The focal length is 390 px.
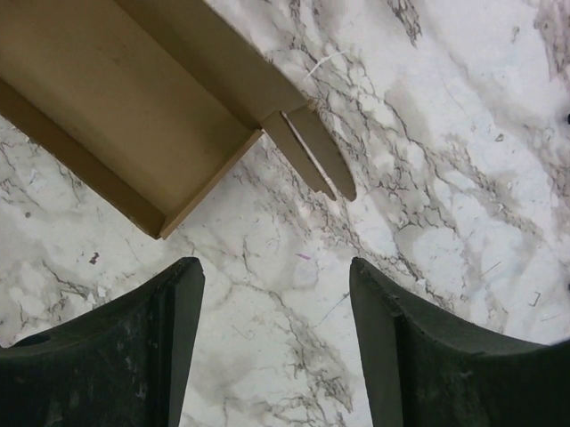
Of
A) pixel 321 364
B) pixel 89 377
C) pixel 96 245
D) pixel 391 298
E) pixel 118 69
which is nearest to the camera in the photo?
pixel 89 377

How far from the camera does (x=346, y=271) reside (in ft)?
1.024

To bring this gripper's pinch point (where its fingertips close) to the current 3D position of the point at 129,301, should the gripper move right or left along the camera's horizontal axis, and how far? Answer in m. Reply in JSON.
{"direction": "left", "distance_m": 0.036}

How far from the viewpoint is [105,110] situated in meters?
0.264

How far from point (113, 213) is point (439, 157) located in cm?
25.1

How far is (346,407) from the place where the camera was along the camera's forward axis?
33.6cm

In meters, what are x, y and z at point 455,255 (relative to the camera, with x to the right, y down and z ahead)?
(0.144, 0.036, 0.324)

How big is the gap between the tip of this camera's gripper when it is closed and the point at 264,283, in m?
0.160

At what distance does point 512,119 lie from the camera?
0.308m

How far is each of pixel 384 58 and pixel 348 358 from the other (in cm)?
24.3

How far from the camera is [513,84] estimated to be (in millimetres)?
303

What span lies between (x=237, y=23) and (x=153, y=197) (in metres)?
0.136

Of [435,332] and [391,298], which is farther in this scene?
[391,298]

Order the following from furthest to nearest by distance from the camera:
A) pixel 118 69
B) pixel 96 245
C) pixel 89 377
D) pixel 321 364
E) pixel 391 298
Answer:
1. pixel 321 364
2. pixel 96 245
3. pixel 118 69
4. pixel 391 298
5. pixel 89 377

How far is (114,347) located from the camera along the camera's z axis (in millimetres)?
75

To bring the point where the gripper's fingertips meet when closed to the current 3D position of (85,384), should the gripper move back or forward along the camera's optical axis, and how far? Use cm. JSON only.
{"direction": "back", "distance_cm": 8.5}

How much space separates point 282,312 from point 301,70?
0.611 feet

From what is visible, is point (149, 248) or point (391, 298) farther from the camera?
point (149, 248)

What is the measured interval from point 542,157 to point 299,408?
0.969ft

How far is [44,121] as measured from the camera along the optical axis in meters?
0.253

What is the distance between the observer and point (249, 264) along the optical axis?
0.984 ft

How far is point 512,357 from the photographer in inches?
1.63

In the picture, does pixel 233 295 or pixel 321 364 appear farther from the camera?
pixel 321 364

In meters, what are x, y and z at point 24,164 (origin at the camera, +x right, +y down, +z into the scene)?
(-0.179, -0.034, 0.264)

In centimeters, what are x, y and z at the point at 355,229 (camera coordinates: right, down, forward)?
(5.6, 1.3, 30.7)

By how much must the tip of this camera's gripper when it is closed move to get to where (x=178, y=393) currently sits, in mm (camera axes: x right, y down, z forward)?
(-28, 35, -33)

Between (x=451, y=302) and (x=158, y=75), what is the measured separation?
11.63 inches
